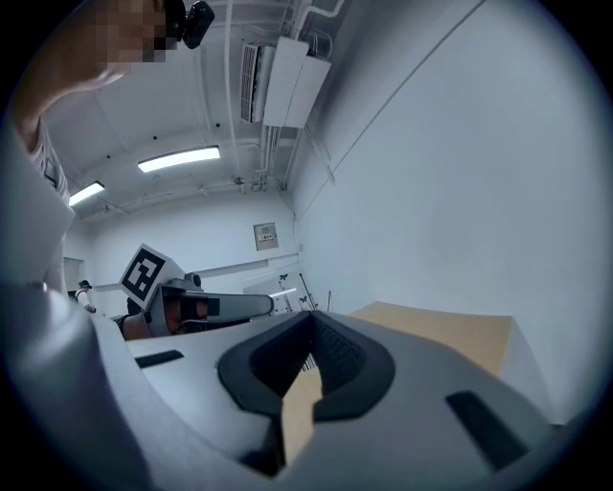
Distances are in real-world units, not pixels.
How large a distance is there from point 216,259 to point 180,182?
170.0 cm

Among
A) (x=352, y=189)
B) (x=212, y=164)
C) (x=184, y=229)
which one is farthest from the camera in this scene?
(x=184, y=229)

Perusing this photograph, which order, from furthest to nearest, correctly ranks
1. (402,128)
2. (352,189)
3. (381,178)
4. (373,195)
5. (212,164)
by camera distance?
(212,164) > (352,189) > (373,195) > (381,178) > (402,128)

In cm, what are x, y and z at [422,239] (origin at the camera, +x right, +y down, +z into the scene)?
(66.7, -2.4, 72.0)

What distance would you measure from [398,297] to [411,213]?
61.1 centimetres

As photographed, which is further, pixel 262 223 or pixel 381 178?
pixel 262 223

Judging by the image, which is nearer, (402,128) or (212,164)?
(402,128)

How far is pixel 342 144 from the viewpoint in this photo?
120.7 centimetres

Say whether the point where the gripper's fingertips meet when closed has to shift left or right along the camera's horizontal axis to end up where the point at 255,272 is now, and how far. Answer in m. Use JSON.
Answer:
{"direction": "left", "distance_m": 1.077}

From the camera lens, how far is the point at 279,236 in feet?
9.768

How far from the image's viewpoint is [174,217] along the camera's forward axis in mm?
2380

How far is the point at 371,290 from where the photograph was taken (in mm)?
1224

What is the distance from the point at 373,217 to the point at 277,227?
2.241 metres

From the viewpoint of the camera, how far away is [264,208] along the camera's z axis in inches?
116.50

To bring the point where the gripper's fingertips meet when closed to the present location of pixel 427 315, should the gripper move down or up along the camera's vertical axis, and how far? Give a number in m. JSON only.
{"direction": "down", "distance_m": 0.373}

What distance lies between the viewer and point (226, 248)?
2645mm

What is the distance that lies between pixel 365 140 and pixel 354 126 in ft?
0.655

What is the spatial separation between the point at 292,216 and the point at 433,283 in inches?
109.66

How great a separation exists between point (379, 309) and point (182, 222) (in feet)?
11.766

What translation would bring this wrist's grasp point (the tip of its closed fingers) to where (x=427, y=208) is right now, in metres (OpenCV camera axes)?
(0.664, -0.245, 0.552)

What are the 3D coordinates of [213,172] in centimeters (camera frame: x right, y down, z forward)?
(-181.3, -134.7, 228.8)

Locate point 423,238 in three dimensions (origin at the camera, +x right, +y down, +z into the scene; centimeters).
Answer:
(66.9, -2.9, 71.5)

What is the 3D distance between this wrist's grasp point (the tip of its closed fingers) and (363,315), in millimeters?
1045

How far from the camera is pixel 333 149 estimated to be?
135.2 centimetres

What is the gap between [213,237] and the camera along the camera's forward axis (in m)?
2.591

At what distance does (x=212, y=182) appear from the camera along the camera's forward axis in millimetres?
2338

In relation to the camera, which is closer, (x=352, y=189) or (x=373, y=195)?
(x=373, y=195)
